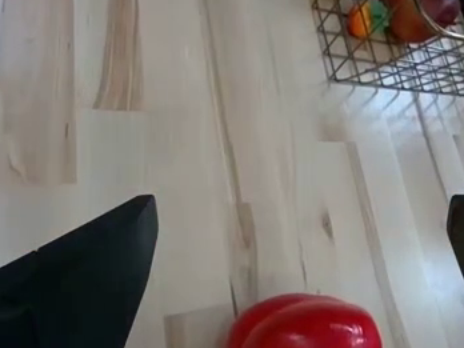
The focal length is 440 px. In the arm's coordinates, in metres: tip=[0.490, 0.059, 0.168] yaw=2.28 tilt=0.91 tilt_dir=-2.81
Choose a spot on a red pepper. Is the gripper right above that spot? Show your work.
Red pepper: at (304, 342)
Spot straight below the gripper: (158, 298)
Error right in the picture ≈ 0.061 m
Error up in the picture ≈ -0.023 m
Picture right, in the arm's axes = (cos(yaw), sin(yaw)) = (cos(2.28), sin(2.28)) = (-0.651, 0.759)
Picture up, in the arm's axes = (-sin(yaw), cos(yaw)) = (-0.759, -0.651)
Move = error right * picture right + error up * picture up = 0.061 * (-0.651, 0.759) + (-0.023) * (-0.759, -0.651) = (-0.022, 0.061) m
Target = tip + move = (0.490, 0.059) + (-0.022, 0.061) = (0.468, 0.120) m
Distance to move = sqrt((-0.022)^2 + 0.061^2) = 0.065 m
Lined up (within 0.02 m)? 0.065 >= 0.02, so no
